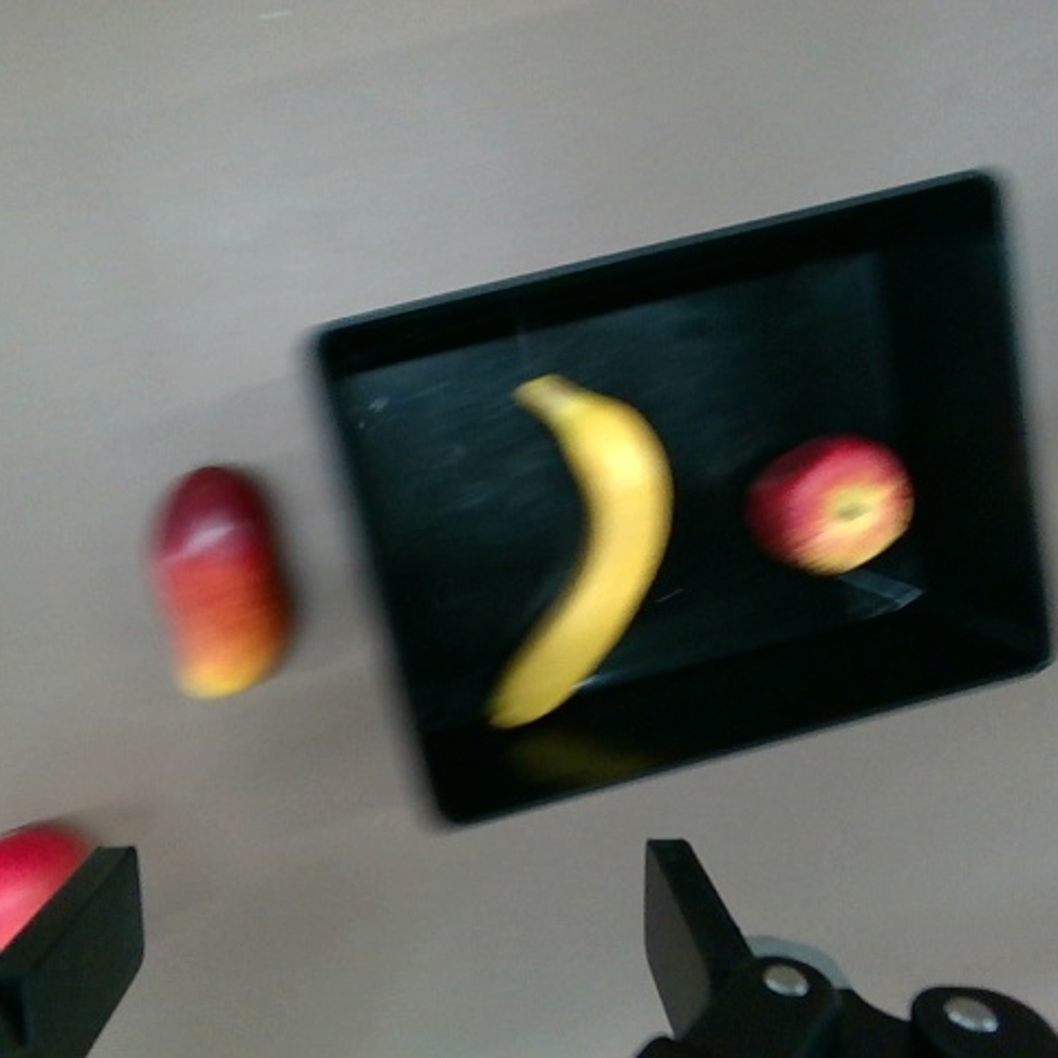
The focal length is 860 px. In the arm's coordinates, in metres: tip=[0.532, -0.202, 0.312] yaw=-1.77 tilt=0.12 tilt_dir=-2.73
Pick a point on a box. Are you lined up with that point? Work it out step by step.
Box: at (426, 508)
Going straight down, the gripper lands at: (394, 545)
Gap right in the image ≈ 0.019 m
Gap up in the image ≈ 0.020 m
Image right, in the arm's axes = (cos(yaw), sin(yaw)) = (cos(-1.77), sin(-1.77)) = (-0.198, -0.980)
Image up, in the arm's axes = (-sin(yaw), cos(yaw)) = (0.980, -0.198)
Move = gap right × image right + gap up × image up = 0.019 × (-0.198, -0.980) + 0.020 × (0.980, -0.198) = (0.016, -0.023) m
Target = tip + move = (0.532, -0.202) + (0.016, -0.023) = (0.548, -0.225) m
Distance to move = √(0.016² + (-0.023)²) = 0.028 m
Lined up (within 0.02 m)? 0.028 ≥ 0.02, so no
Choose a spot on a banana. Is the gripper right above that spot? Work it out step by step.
Banana: at (589, 554)
Going straight down, the gripper lands at: (394, 545)
Gap right in the image ≈ 0.105 m
Gap up in the image ≈ -0.003 m
Image right, in the arm's axes = (cos(yaw), sin(yaw)) = (cos(-1.77), sin(-1.77)) = (-0.198, -0.980)
Image up, in the arm's axes = (-sin(yaw), cos(yaw)) = (0.980, -0.198)
Move = gap right × image right + gap up × image up = 0.105 × (-0.198, -0.980) + (-0.003) × (0.980, -0.198) = (-0.024, -0.102) m
Target = tip + move = (0.532, -0.202) + (-0.024, -0.102) = (0.508, -0.304) m
Distance to move = √((-0.024)² + (-0.102)²) = 0.105 m
Lined up (within 0.02 m)? 0.105 ≥ 0.02, so no
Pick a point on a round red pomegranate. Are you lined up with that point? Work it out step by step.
Round red pomegranate: at (1, 889)
Going straight down, the gripper lands at: (394, 545)
Gap right in the image ≈ -0.212 m
Gap up in the image ≈ -0.165 m
Image right, in the arm's axes = (cos(yaw), sin(yaw)) = (cos(-1.77), sin(-1.77)) = (-0.198, -0.980)
Image up, in the arm's axes = (-sin(yaw), cos(yaw)) = (0.980, -0.198)
Move = gap right × image right + gap up × image up = -0.212 × (-0.198, -0.980) + (-0.165) × (0.980, -0.198) = (-0.120, 0.240) m
Target = tip + move = (0.532, -0.202) + (-0.120, 0.240) = (0.412, 0.038) m
Distance to move = √((-0.120)² + 0.240²) = 0.268 m
Lined up (within 0.02 m)? 0.268 ≥ 0.02, so no
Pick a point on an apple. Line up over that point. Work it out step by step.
Apple: at (832, 499)
Going straight down, the gripper lands at: (394, 545)
Gap right in the image ≈ 0.221 m
Gap up in the image ≈ 0.027 m
Image right, in the arm's axes = (cos(yaw), sin(yaw)) = (cos(-1.77), sin(-1.77)) = (-0.198, -0.980)
Image up, in the arm's axes = (-sin(yaw), cos(yaw)) = (0.980, -0.198)
Move = gap right × image right + gap up × image up = 0.221 × (-0.198, -0.980) + 0.027 × (0.980, -0.198) = (-0.017, -0.222) m
Target = tip + move = (0.532, -0.202) + (-0.017, -0.222) = (0.515, -0.424) m
Distance to move = √((-0.017)² + (-0.222)²) = 0.223 m
Lined up before moving (within 0.02 m)? 0.223 ≥ 0.02, so no
